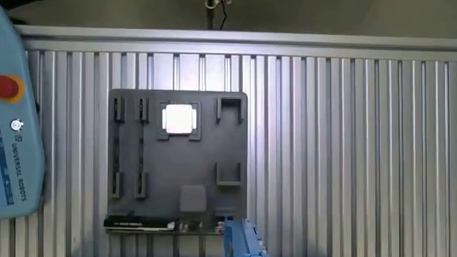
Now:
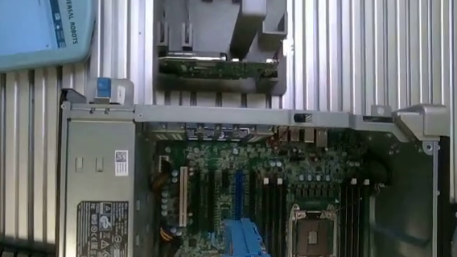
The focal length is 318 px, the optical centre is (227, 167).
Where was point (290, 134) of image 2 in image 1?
out of view
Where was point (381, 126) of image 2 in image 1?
out of view
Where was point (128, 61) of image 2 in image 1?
[82, 206]
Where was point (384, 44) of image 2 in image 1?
[352, 177]
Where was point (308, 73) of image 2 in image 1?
[270, 212]
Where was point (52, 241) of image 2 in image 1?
out of view
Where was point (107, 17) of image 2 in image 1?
[60, 160]
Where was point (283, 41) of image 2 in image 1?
[244, 179]
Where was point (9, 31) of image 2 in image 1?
out of view
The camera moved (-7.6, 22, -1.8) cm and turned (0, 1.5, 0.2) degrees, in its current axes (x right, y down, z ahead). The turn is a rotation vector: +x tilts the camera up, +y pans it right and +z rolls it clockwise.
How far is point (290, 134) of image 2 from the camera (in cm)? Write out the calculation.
Same point in image 1: out of view, so can't triangulate
Depth ≈ 46.7 cm
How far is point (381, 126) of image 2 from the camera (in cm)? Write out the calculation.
Same point in image 1: out of view, so can't triangulate
Depth ≈ 35.7 cm
